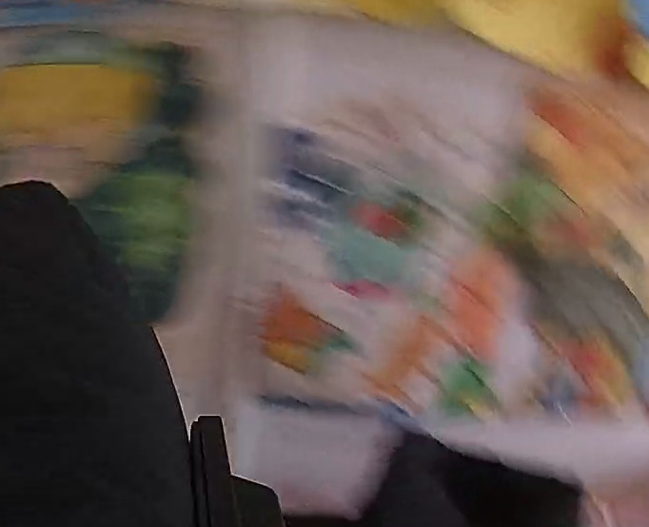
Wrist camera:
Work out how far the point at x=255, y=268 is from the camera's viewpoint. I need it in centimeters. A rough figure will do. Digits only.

59

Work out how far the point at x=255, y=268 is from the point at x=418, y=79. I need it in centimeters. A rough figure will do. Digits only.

26

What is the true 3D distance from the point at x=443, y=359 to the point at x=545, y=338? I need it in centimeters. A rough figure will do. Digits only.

15

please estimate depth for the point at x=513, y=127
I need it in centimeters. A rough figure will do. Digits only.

62

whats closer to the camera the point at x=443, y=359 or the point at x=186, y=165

point at x=186, y=165

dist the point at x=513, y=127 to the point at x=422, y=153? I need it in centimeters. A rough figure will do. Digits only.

12

